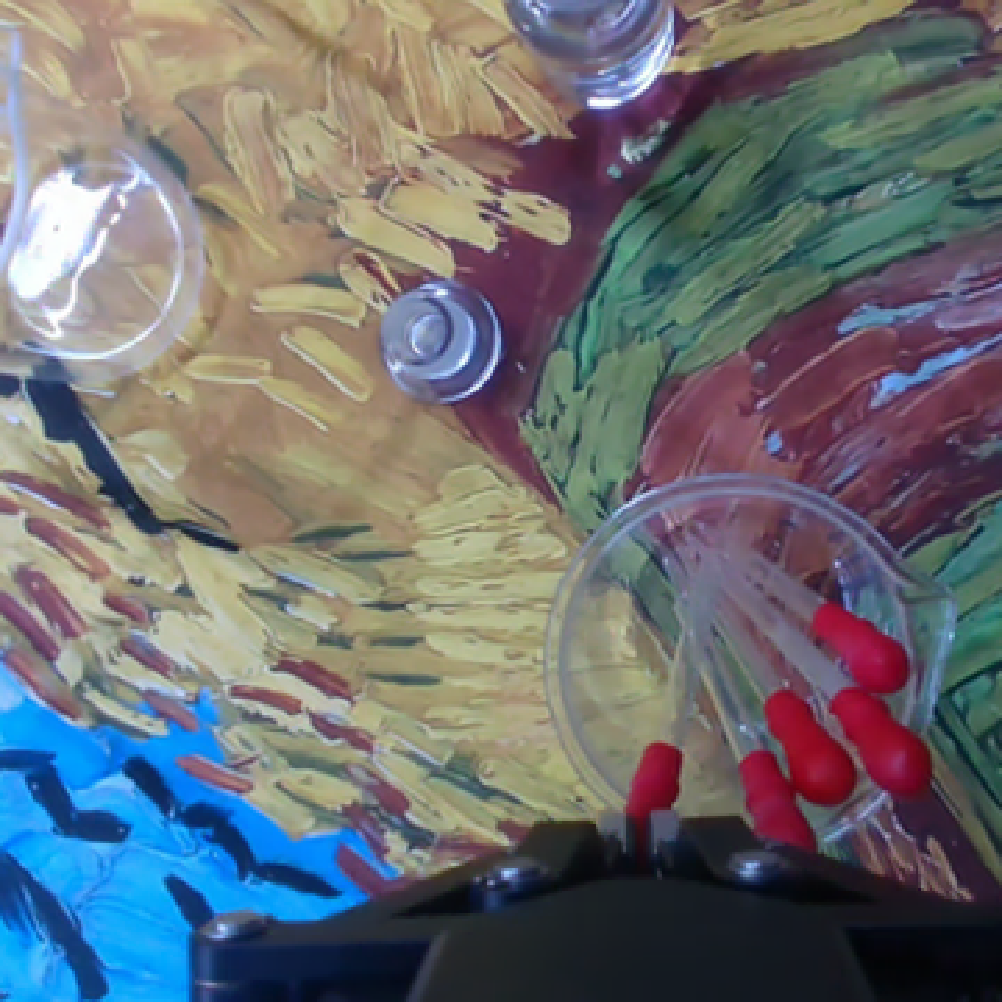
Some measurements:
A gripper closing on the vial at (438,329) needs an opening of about 3.6cm.
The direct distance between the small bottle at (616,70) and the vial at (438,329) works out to 9.4cm.
